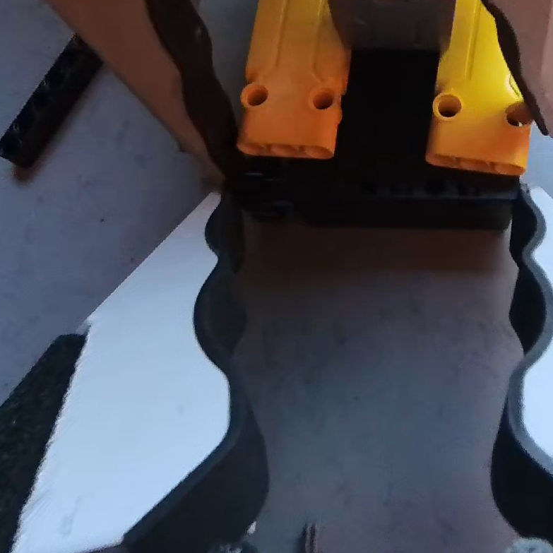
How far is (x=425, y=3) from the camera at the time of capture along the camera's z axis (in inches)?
4.64

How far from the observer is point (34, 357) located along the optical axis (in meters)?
0.178

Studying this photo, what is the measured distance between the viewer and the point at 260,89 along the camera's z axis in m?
0.136

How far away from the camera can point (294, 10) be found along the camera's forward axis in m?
0.138

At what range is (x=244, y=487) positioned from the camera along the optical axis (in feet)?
0.246

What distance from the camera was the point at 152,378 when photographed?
0.284 ft
